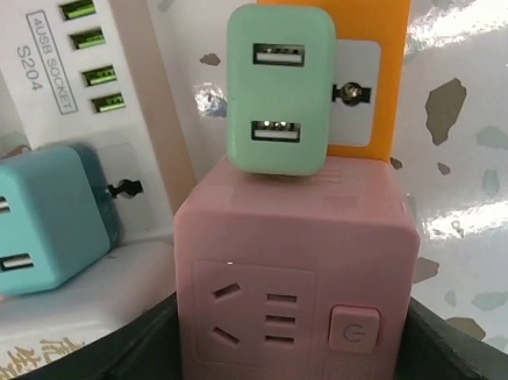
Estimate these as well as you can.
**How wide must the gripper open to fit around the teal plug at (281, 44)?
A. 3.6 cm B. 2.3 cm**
B.

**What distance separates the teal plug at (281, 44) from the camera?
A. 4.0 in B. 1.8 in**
A.

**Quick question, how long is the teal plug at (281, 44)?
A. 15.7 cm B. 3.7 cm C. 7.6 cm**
B.

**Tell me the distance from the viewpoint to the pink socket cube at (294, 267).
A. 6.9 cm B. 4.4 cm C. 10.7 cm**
C.

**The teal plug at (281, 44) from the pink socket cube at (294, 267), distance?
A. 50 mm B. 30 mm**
A.

